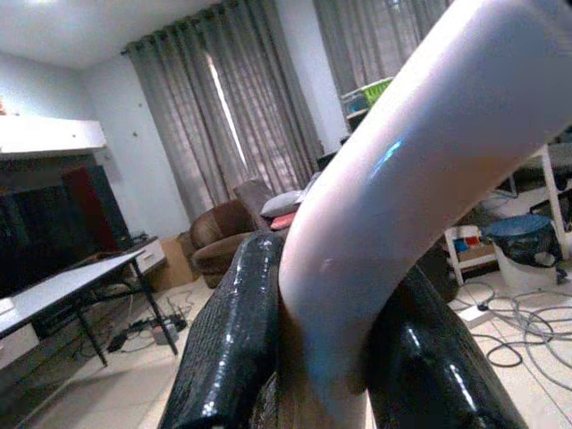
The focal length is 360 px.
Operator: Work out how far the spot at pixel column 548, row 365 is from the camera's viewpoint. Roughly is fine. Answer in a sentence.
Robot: The spot at pixel column 548, row 365 lies at roughly 110 cm from the camera.
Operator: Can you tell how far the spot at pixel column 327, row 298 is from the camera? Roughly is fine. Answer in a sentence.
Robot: In camera coordinates, the spot at pixel column 327, row 298 has a depth of 6 cm.
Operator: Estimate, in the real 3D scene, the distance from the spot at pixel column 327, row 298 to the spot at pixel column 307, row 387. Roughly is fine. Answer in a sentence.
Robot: The Euclidean distance from the spot at pixel column 327, row 298 to the spot at pixel column 307, row 387 measures 2 cm.
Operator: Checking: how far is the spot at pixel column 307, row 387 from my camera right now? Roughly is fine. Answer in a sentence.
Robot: The camera is separated from the spot at pixel column 307, row 387 by 7 cm.
